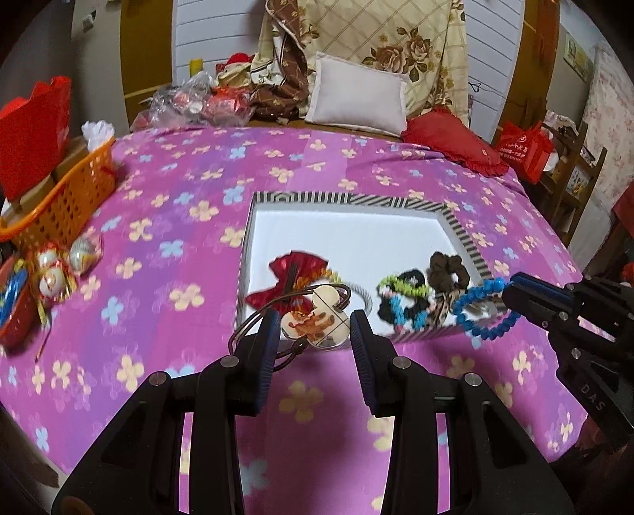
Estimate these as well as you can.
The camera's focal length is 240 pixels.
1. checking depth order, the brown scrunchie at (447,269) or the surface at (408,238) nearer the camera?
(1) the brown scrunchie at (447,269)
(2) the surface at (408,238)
(1)
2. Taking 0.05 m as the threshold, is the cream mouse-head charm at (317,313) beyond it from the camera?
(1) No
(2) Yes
(2)
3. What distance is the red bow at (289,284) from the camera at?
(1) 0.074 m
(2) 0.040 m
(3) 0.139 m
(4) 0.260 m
(4)
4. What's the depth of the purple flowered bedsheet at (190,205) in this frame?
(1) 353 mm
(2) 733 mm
(1)
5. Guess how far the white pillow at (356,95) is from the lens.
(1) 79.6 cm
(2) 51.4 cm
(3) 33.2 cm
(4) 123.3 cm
(1)
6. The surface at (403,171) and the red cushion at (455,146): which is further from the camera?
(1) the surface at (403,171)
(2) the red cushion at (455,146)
(2)
